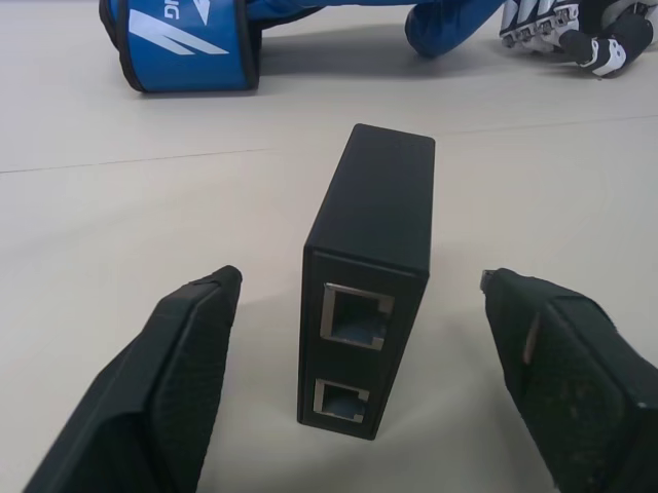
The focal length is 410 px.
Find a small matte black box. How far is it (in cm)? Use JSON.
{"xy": [369, 278], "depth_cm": 6.8}
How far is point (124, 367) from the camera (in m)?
0.06
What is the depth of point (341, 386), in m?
0.08
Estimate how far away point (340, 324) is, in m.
0.07
